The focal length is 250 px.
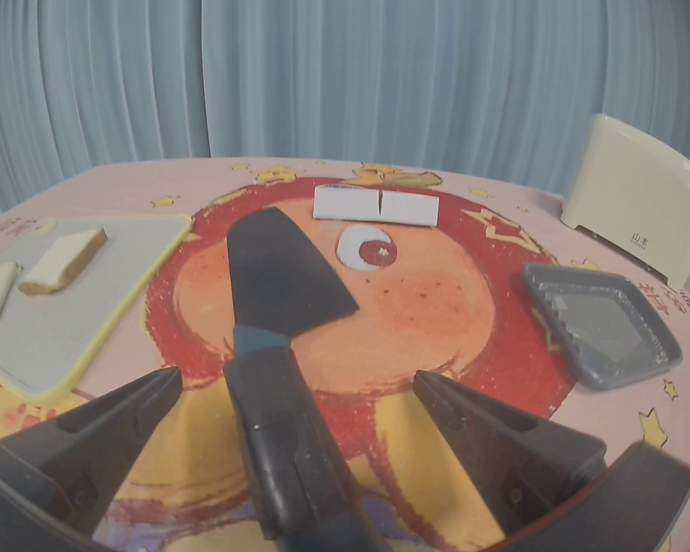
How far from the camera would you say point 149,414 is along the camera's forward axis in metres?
0.06

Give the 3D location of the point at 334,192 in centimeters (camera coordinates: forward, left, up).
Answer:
(21.9, 0.8, 7.6)

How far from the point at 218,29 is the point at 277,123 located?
0.42 meters

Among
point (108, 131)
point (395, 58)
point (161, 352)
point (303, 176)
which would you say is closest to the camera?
point (161, 352)

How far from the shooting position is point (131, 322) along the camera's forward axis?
0.11 metres

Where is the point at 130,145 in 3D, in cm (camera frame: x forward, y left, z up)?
(80.5, 100.0, 61.1)

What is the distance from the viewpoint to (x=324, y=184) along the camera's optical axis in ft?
1.03

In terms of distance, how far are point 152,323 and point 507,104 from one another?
114.5 cm

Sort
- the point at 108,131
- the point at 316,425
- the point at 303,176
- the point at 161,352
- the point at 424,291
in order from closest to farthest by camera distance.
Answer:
1. the point at 316,425
2. the point at 161,352
3. the point at 424,291
4. the point at 303,176
5. the point at 108,131

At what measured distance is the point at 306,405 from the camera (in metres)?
0.08

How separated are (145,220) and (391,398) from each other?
26.1 centimetres

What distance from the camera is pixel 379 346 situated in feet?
0.41

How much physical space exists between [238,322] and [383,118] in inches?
34.75

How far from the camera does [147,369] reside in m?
0.09

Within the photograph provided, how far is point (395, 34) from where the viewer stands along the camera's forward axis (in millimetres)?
592

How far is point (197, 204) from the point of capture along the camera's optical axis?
238mm

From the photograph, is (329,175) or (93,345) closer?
(93,345)

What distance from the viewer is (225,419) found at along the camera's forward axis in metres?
0.09

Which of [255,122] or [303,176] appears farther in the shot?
[255,122]

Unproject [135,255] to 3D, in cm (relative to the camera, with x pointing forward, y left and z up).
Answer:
(15.1, 16.2, 1.3)

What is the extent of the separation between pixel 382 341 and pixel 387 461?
0.190ft

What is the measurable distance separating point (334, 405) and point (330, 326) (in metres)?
0.04

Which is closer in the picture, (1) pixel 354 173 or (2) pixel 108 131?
(1) pixel 354 173
